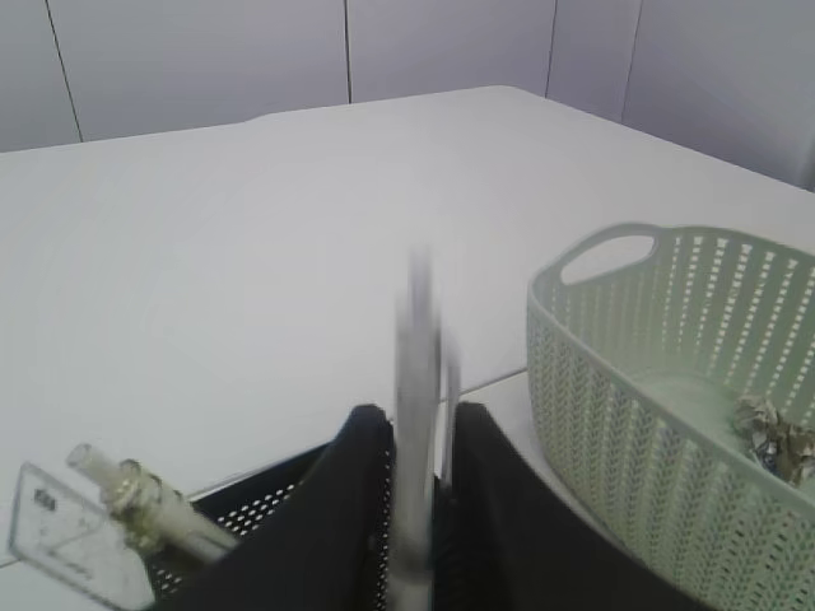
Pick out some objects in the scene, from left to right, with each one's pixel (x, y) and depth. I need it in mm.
translucent plastic object: [55, 530]; 123 mm
translucent plastic object: [155, 514]; 141 mm
light green plastic basket: [638, 372]; 361 mm
crumpled brown wrapper: [786, 449]; 299 mm

